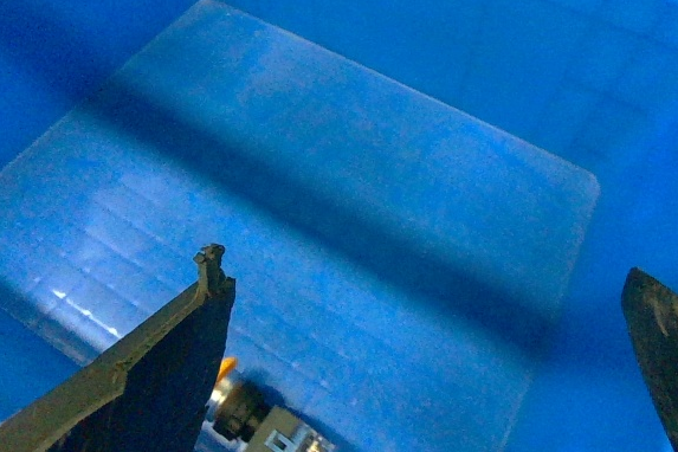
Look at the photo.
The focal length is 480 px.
| the yellow button near (253, 423) L-R distance from jaws | Left 79 millimetres |
| TCP to the yellow button near (253, 423) along tool axis | 73 millimetres |
| the yellow button near (253, 423) up/down offset (gripper frame) | Down 163 millimetres |
